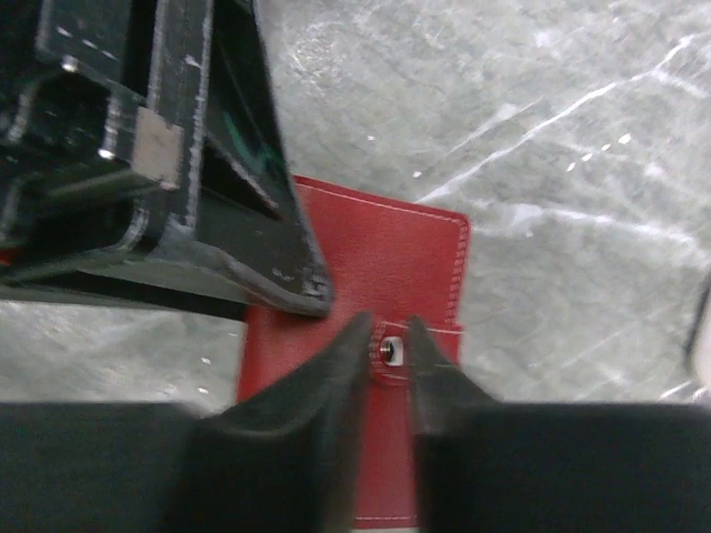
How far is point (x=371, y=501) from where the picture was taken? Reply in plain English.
Point (x=371, y=501) sits 6 inches from the camera.
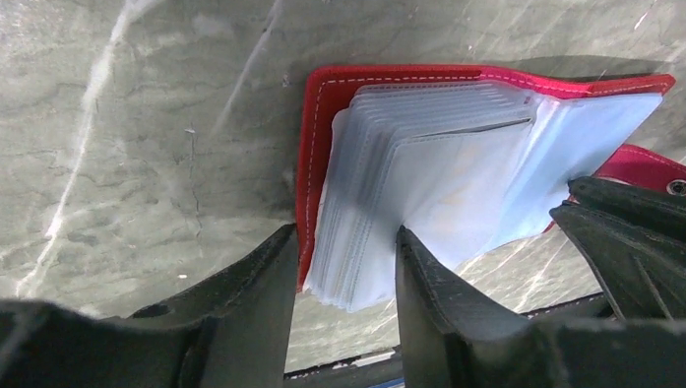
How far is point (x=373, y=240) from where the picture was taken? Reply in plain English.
Point (x=373, y=240) sits 6 inches from the camera.
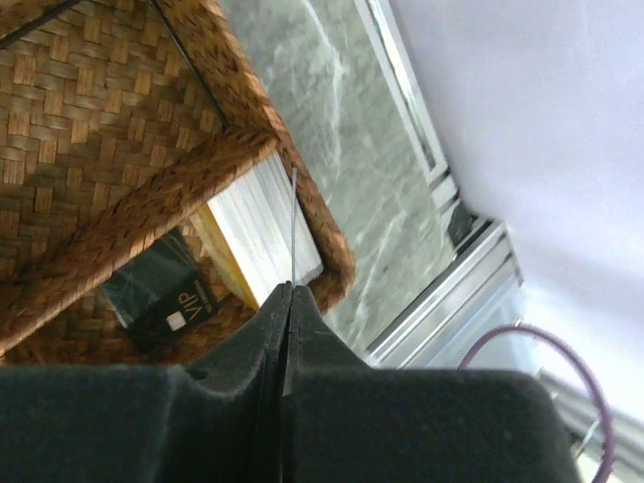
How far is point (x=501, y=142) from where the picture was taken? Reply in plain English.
Point (x=501, y=142) sits 14 inches from the camera.
